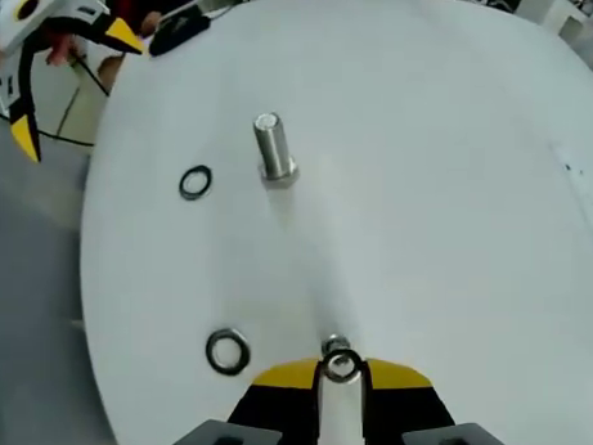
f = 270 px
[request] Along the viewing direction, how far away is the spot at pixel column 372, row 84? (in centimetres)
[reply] Around 26.6 cm
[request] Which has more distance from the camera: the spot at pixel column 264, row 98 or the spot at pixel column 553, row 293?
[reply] The spot at pixel column 264, row 98
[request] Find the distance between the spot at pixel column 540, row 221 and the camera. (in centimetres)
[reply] Around 19.2 cm
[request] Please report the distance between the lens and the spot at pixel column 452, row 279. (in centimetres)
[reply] Around 18.3 cm
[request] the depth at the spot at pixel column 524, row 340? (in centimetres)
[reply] Around 15.4 cm
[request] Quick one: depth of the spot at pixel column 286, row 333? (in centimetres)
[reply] Around 18.0 cm
